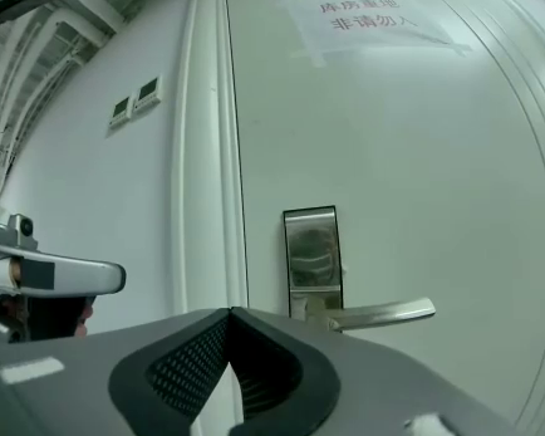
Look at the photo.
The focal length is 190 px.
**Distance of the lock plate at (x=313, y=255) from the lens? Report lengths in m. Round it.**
Approximately 0.24 metres.

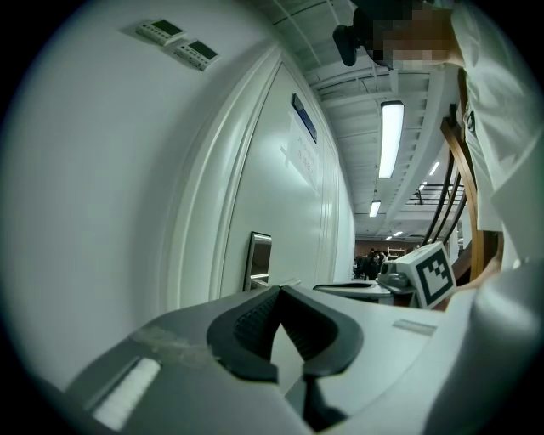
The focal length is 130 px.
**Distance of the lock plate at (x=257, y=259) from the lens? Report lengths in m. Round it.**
Approximately 0.30 metres.

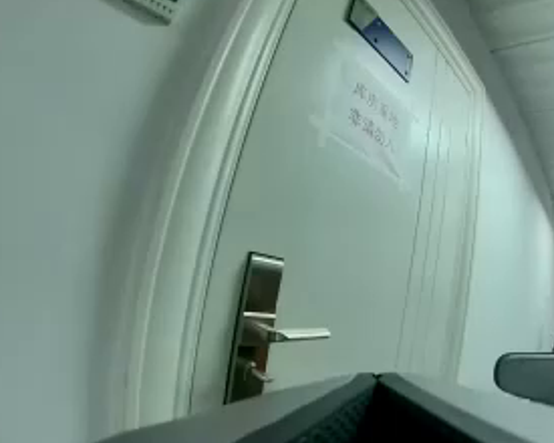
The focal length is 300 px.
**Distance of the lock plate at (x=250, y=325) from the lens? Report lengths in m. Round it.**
Approximately 0.53 metres.

